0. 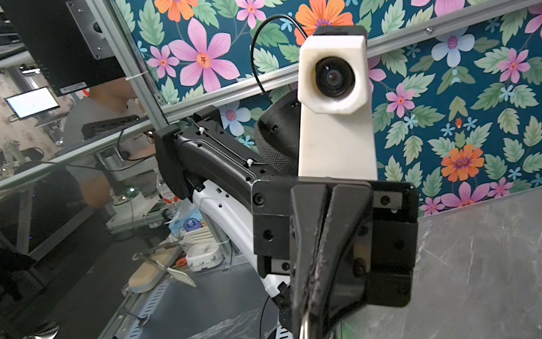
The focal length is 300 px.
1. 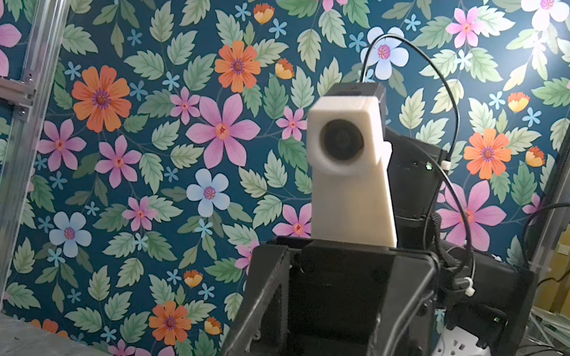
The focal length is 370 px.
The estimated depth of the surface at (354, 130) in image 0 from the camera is 7.3 in.
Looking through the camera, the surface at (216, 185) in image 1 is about 30.3 in away.
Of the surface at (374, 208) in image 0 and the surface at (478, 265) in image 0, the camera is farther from the surface at (478, 265) in image 0.
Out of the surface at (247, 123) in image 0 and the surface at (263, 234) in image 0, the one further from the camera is the surface at (247, 123) in image 0.
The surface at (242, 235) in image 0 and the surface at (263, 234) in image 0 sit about 10.6 in from each other.
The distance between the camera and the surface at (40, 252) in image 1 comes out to 32.0 in.
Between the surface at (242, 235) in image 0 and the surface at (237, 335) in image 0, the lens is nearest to the surface at (242, 235) in image 0.
